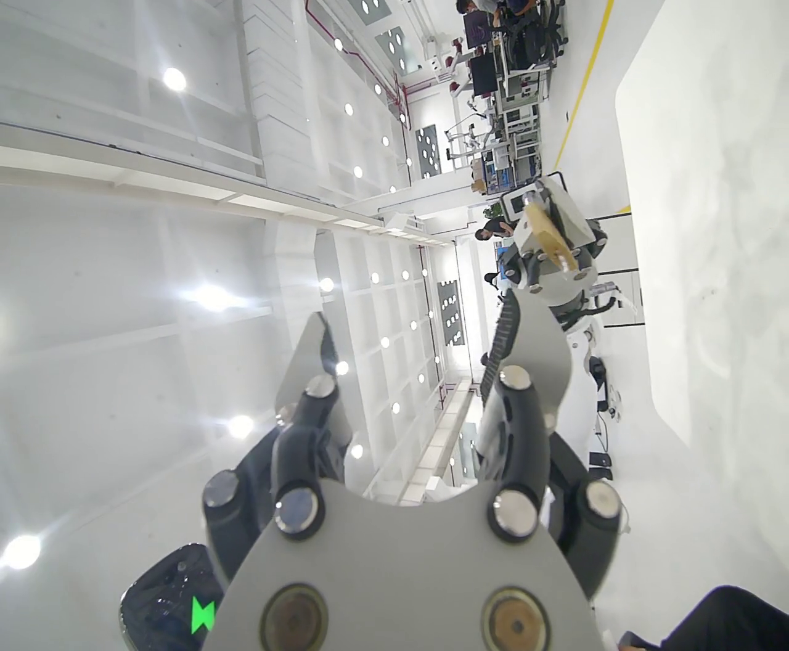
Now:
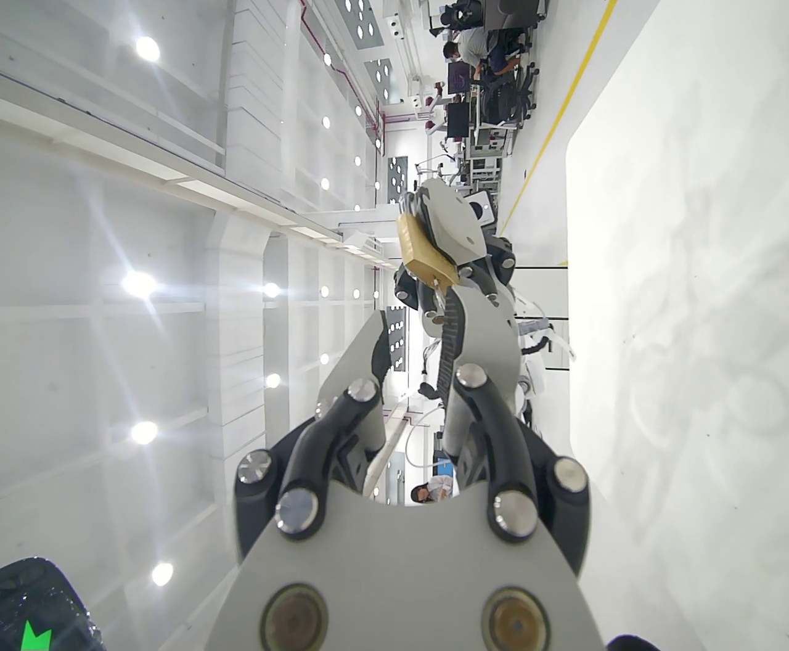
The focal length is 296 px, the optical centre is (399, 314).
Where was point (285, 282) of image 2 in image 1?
[337, 274]
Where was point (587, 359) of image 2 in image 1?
[656, 311]
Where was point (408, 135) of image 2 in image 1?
[433, 101]
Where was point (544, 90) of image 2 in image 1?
[575, 22]
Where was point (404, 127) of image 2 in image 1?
[427, 94]
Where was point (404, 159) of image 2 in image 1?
[432, 128]
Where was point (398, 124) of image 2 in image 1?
[420, 93]
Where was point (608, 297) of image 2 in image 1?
[674, 250]
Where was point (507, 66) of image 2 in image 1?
[528, 3]
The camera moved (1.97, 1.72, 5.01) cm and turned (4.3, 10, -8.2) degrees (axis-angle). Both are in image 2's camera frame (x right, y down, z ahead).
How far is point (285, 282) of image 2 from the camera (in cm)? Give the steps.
In image 1: (337, 274)
Lens distortion: small
Corrected for the turn = (337, 274) rotated by (-4.3, -10, 8.2) degrees = (287, 282)
Disparity in x = 287 - 285 = 2 px, too small to triangulate
Depth ~ 488.6 cm
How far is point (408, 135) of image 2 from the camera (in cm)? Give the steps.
In image 1: (433, 101)
Lens distortion: small
Corrected for the turn = (433, 101) rotated by (-4.3, -10, 8.2) degrees = (408, 138)
Disparity in y = 138 - 135 = 3 px, too small to triangulate
Depth ~ 684.2 cm
